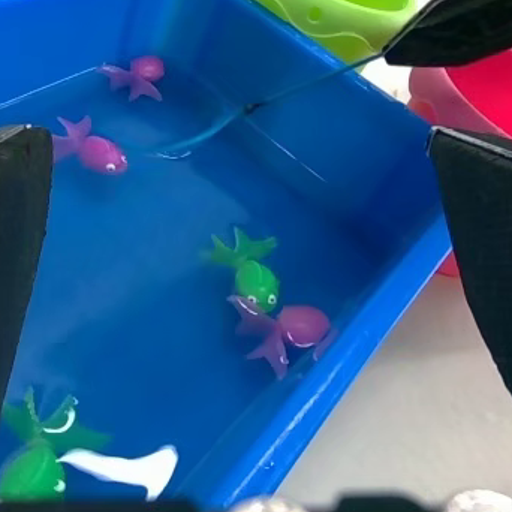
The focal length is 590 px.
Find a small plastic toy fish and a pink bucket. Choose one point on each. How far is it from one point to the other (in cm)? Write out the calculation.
Small plastic toy fish: at (145, 71), depth ≈ 31.6 cm
Pink bucket: at (508, 93), depth ≈ 33.3 cm
Difference in the image plane ≈ 20.7 cm
Depth difference = 33.3 − 31.6 = 1.7 cm
Distance = √(difference in the image plane² + depth difference²) = √(20.7² + 1.7²) = 20.8 cm
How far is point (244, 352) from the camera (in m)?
0.219
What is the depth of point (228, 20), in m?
0.308
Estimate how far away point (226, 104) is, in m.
0.322
